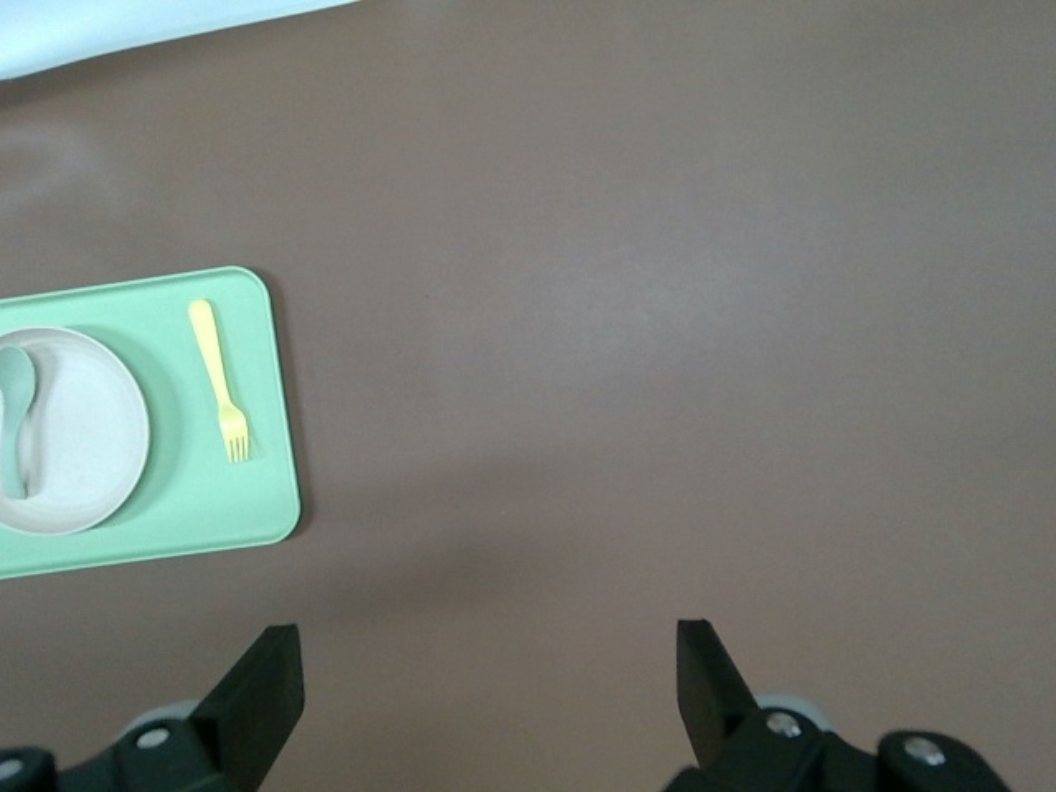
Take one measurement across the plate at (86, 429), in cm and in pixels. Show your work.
Actual size ≈ 19.1 cm
Edge pixels: (75, 332), (75, 532)
Size in pixels = 532 − 332 = 200 px
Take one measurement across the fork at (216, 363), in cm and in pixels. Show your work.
Actual size ≈ 16.0 cm
Edge pixels: (199, 299), (243, 461)
Size in pixels = √((243 − 199)² + (461 − 299)²) = 168 px
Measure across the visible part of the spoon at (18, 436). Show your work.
Actual size ≈ 14.3 cm
Edge pixels: (18, 348), (18, 499)
Size in pixels = 499 − 348 = 151 px
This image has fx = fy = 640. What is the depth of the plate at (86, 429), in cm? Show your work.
Depth = focal length × actual size / size in pixels = 640 × 19.1 / 200 = 61.1 cm
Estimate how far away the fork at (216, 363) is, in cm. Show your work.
Depth = focal length × actual size / size in pixels = 640 × 16.0 / 168 = 61.0 cm
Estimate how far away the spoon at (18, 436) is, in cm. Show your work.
Depth = focal length × actual size / size in pixels = 640 × 14.3 / 151 = 60.6 cm
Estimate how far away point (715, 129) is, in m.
0.586
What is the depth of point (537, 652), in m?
0.608
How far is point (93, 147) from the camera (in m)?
0.606
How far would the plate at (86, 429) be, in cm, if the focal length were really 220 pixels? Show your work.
Depth = focal length × actual size / size in pixels = 220 × 19.1 / 200 = 21.0 cm
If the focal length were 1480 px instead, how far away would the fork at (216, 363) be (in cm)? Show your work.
Depth = focal length × actual size / size in pixels = 1480 × 16.0 / 168 = 141.0 cm
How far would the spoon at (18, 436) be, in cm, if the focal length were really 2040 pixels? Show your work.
Depth = focal length × actual size / size in pixels = 2040 × 14.3 / 151 = 193.2 cm
